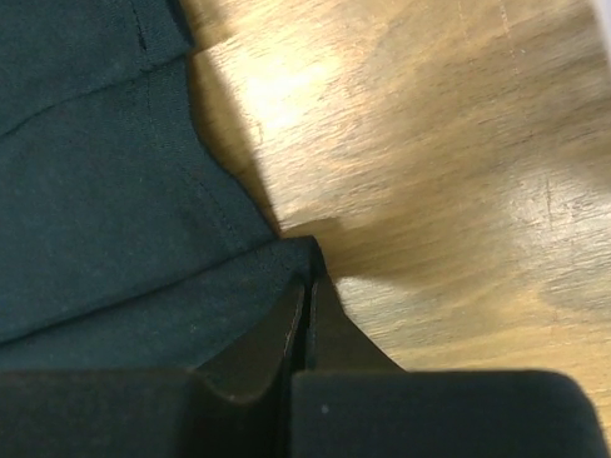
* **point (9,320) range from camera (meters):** 0.20
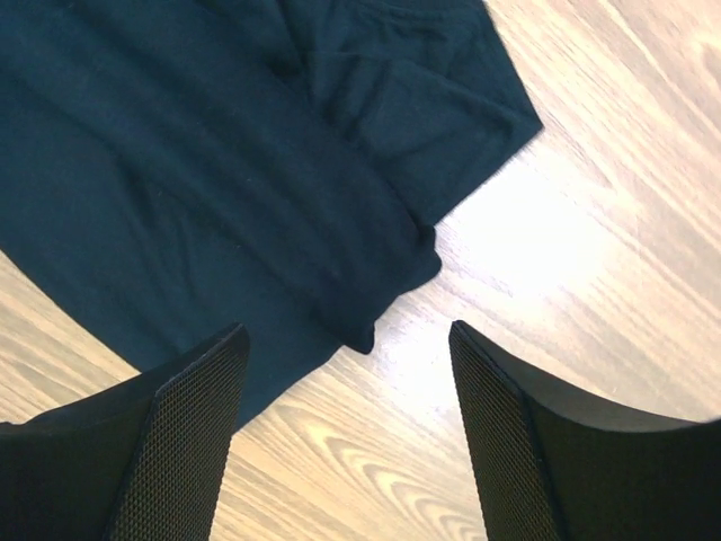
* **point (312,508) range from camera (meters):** 0.28
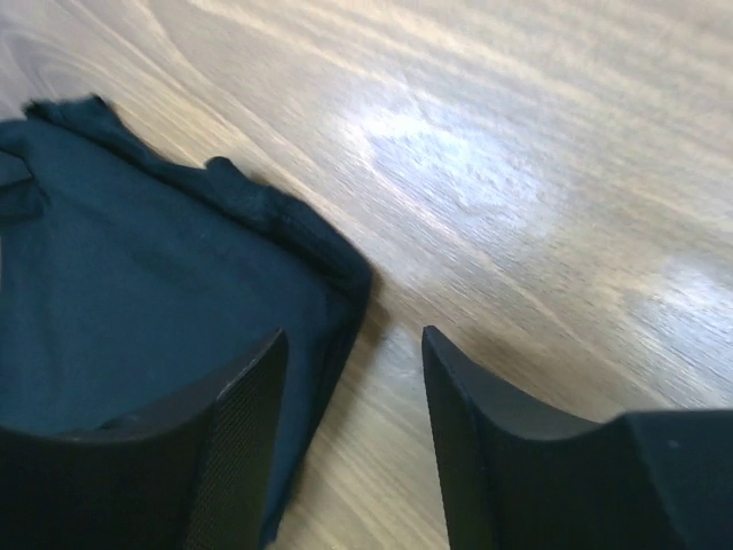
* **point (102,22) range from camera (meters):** 0.25
